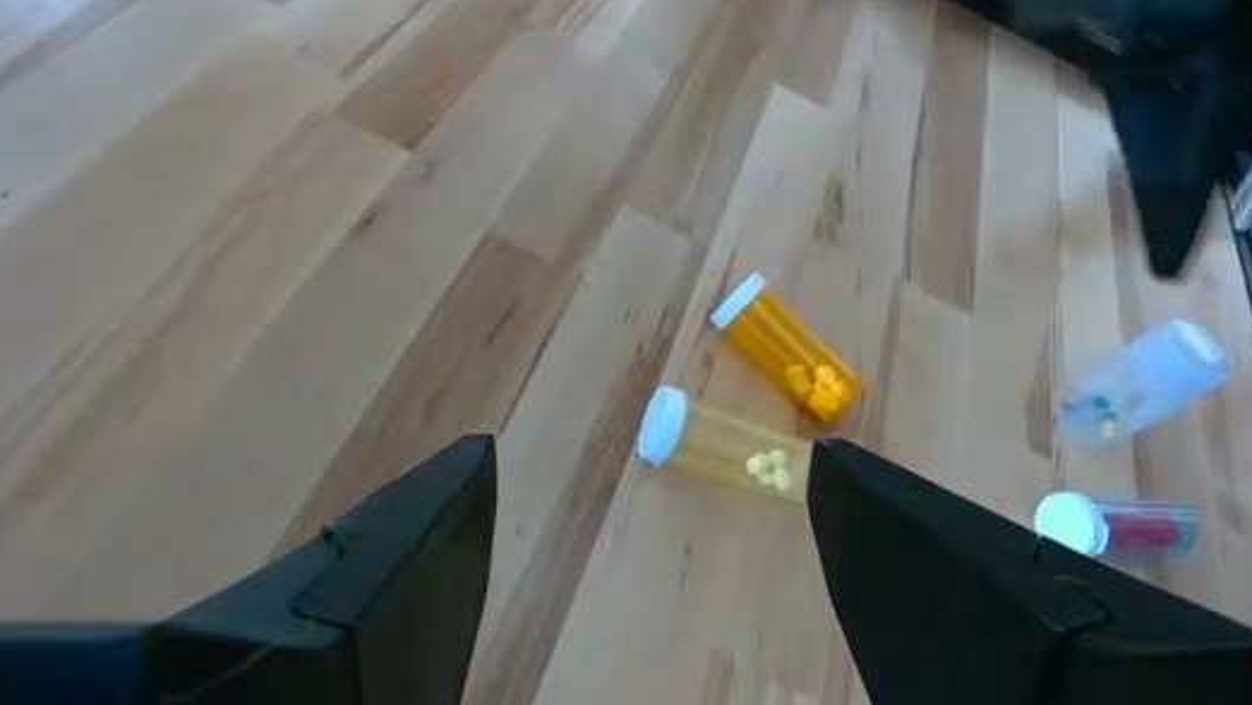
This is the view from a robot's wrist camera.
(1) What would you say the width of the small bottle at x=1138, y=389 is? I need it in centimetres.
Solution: Maybe 3.1 cm.
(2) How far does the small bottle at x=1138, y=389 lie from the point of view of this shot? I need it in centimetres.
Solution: It's 32.6 cm away.
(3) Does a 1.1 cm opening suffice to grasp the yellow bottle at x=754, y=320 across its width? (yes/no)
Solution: no
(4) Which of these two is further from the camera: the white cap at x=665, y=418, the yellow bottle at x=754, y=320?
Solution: the yellow bottle
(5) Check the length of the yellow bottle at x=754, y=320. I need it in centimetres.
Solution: around 6.4 cm
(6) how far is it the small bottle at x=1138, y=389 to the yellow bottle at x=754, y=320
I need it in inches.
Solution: Just about 6.7 in.
